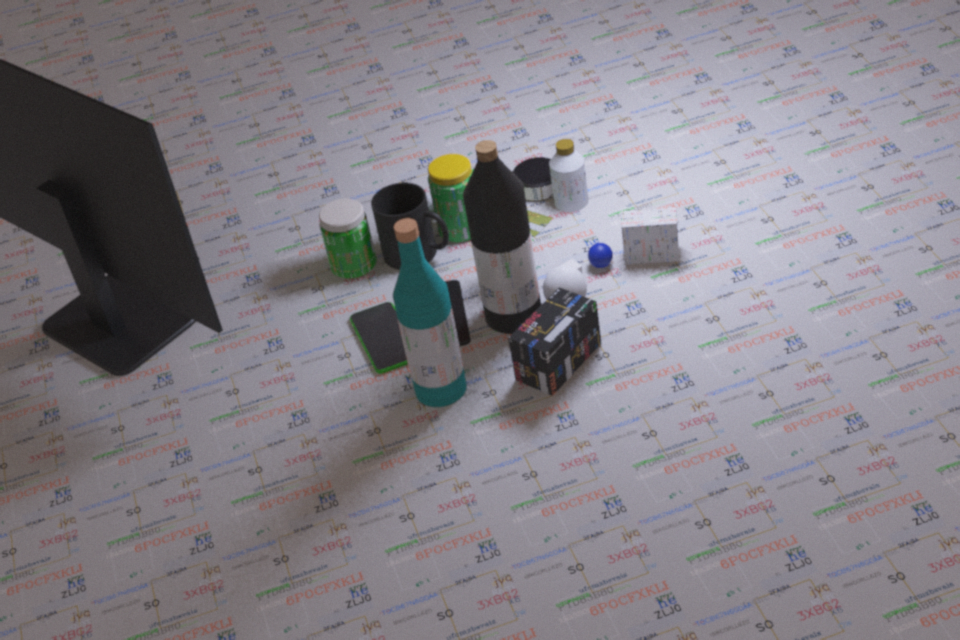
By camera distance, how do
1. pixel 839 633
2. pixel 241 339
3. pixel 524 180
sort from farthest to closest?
1. pixel 524 180
2. pixel 241 339
3. pixel 839 633

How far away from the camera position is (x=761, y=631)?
1.760 m

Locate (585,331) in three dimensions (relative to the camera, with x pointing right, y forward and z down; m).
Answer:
(0.151, 2.121, 0.016)

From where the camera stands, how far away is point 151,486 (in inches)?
81.98

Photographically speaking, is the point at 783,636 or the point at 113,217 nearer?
the point at 783,636

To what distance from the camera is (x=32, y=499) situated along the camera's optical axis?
209.6 cm

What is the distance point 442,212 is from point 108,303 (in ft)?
1.768

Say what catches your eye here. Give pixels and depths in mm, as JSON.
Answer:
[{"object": "can", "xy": [535, 178], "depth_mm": 2443}]

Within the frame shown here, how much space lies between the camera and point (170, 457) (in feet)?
6.957

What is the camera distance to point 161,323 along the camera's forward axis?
2335mm

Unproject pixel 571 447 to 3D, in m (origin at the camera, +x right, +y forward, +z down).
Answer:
(0.125, 2.026, 0.174)

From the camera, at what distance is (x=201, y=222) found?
2.542 metres

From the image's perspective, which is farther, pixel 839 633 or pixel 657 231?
pixel 657 231

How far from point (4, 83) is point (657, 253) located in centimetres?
99.0

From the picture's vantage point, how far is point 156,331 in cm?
232.2

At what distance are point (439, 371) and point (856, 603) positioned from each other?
2.126 feet

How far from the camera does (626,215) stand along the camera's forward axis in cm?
227.0

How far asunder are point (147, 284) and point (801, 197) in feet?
3.372
